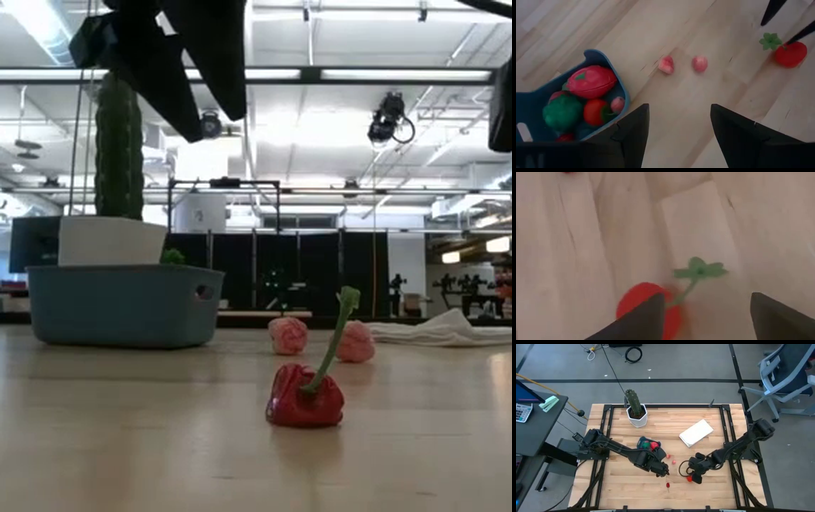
How much space is there between your fingertips and the red strawberry near (636, 298)? Tell me briefly.

The separation between the fingertips and the red strawberry near (636, 298) measures 4.6 centimetres.

